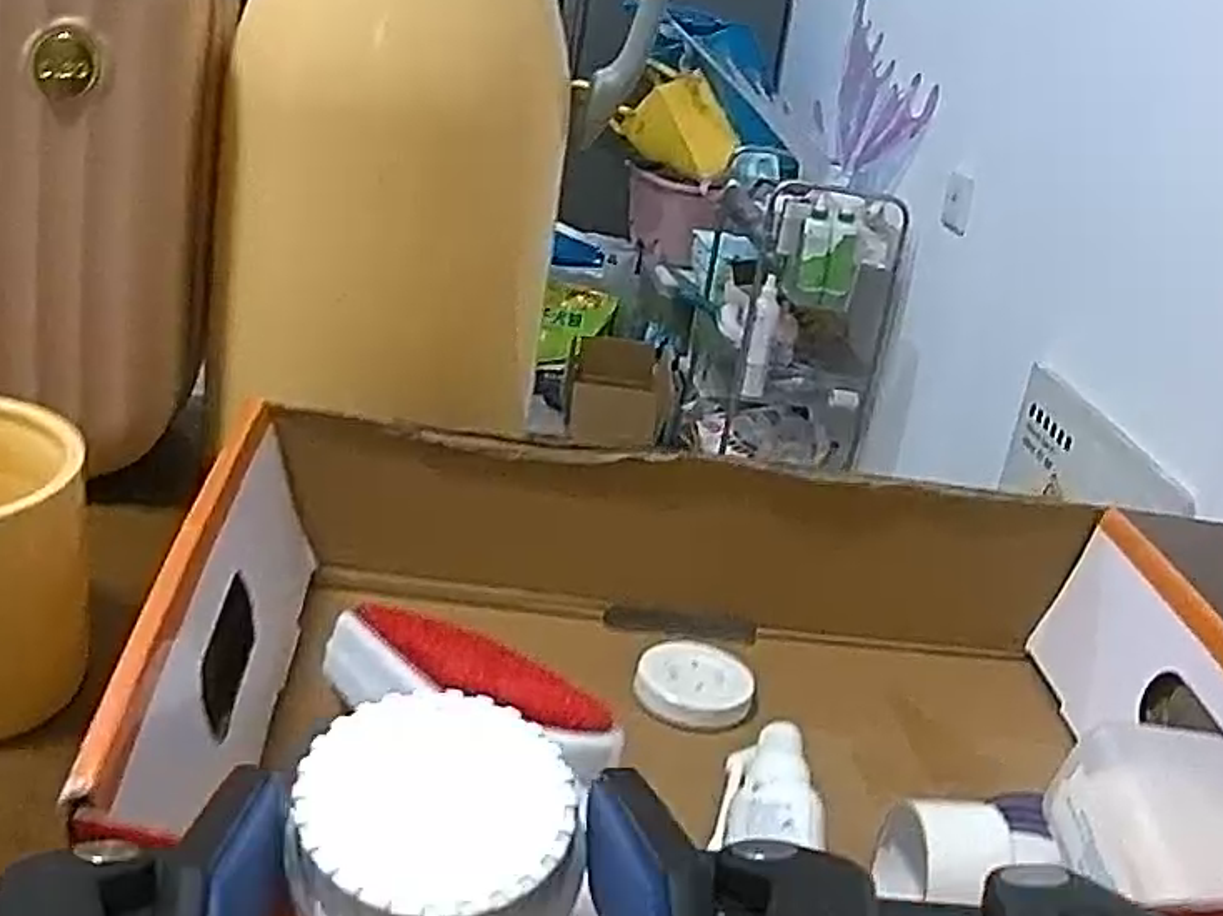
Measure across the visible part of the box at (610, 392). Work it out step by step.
Real size ~ 18.7 cm
Opposite edges: (569, 388), (673, 399)
Size in the image = sqrt((673 - 569)**2 + (399 - 388)**2) = 105 px
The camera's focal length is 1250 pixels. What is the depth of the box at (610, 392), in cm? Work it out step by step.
Depth = focal length * real size / size in the image = 1250 * 18.7 / 105 = 222.6 cm
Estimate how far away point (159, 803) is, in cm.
26.4
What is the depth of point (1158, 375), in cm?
121.6
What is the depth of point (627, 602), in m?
0.456
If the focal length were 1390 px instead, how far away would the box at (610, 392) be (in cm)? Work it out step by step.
Depth = focal length * real size / size in the image = 1390 * 18.7 / 105 = 247.6 cm
